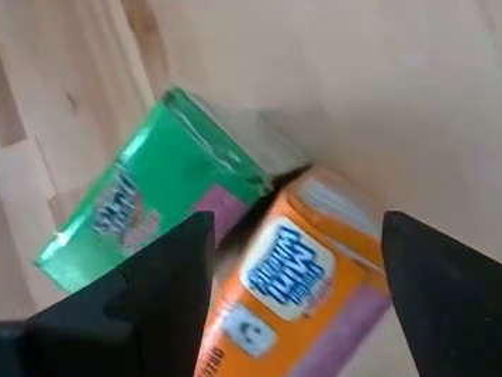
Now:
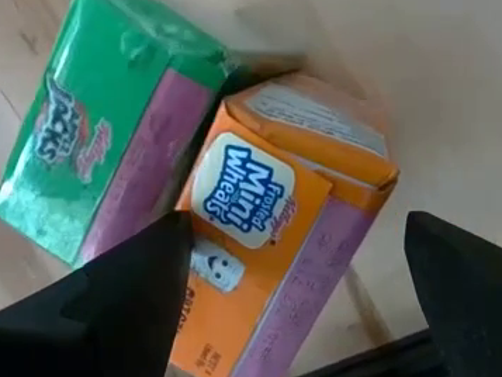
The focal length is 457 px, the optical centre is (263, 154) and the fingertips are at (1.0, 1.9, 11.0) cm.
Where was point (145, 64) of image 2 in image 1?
[199, 176]
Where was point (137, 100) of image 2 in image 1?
[186, 201]
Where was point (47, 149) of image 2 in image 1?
[102, 223]
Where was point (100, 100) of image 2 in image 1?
[156, 195]
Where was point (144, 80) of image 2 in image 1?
[195, 188]
